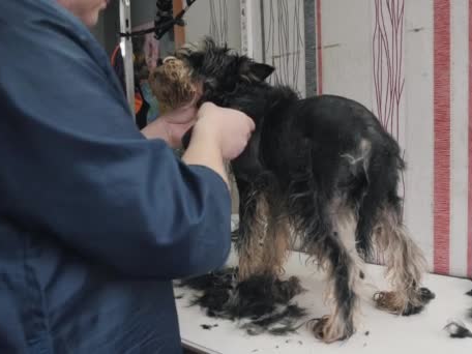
From end to end, how long is the black dog?
A: 519.0 centimeters
B: 52.0 centimeters
C: 241.1 centimeters
D: 112.0 centimeters

B

Camera-to-black dog range?
A: 156.5 centimeters
B: 102.3 centimeters
C: 66.9 centimeters
D: 43.7 centimeters

B

